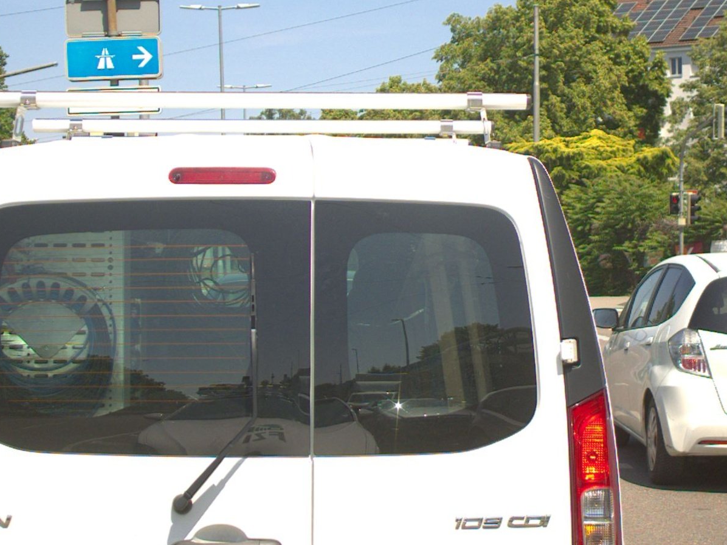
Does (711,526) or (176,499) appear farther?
(711,526)

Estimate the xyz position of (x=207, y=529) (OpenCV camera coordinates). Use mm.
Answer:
(-330, 540, 4398)

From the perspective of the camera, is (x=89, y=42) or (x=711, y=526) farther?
(x=89, y=42)

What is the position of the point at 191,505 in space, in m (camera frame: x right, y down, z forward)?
(-0.36, 0.49, 4.40)

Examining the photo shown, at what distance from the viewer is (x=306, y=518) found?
14.3ft

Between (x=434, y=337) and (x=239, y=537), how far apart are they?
98 cm

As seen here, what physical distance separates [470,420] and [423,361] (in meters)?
0.70

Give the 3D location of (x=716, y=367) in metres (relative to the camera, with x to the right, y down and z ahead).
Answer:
(2.20, 0.59, 13.03)

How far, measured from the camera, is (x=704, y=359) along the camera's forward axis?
12.9 m

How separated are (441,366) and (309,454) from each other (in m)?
0.60

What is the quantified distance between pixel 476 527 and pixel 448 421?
1.91 ft

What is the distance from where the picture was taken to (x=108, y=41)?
26.2m

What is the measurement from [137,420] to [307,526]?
434 millimetres

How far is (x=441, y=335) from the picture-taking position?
4.93m

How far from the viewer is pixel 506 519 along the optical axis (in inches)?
175

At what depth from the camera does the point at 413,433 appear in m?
4.42

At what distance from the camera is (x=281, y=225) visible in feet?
14.7

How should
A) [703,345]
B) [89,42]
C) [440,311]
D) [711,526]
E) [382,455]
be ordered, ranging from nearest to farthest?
[382,455] < [440,311] < [711,526] < [703,345] < [89,42]

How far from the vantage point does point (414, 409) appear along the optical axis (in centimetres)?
442

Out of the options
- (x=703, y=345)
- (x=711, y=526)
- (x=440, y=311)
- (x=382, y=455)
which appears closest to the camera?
(x=382, y=455)

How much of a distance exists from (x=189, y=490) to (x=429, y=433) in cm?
52

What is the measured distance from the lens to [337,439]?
14.5 feet
